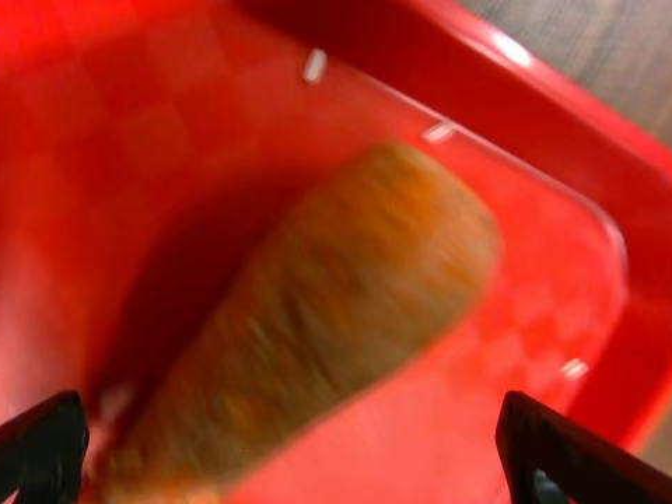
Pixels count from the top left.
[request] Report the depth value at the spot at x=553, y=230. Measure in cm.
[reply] Approx. 12.5 cm.
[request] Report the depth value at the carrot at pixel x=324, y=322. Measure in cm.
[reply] Approx. 7.1 cm.
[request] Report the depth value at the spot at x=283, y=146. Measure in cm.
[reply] Approx. 9.5 cm.
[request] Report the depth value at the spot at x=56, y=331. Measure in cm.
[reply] Approx. 9.1 cm.
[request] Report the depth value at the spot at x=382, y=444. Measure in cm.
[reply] Approx. 13.0 cm.
